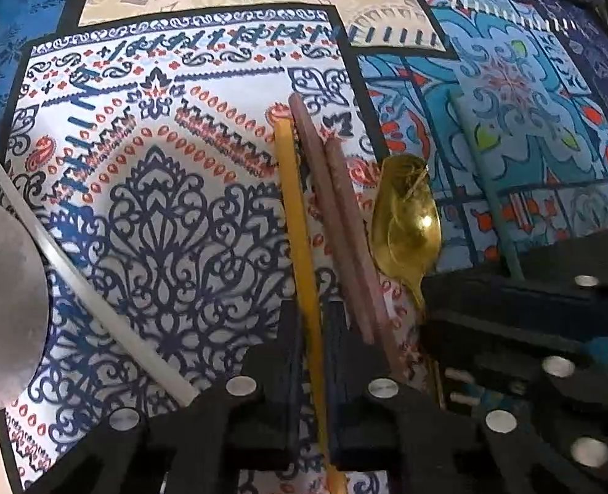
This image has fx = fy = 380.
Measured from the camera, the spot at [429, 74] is 177 mm away.
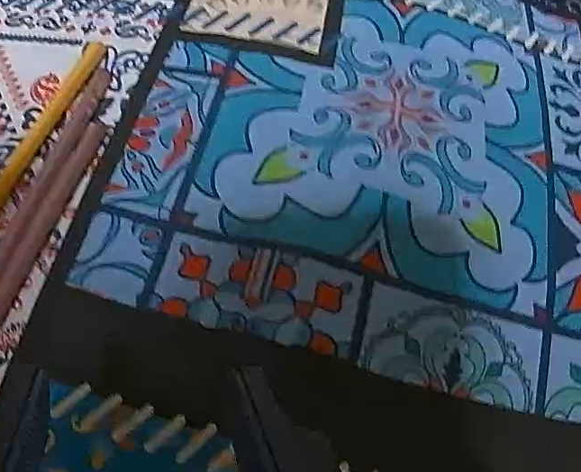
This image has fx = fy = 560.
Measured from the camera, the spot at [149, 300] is 168 mm away.
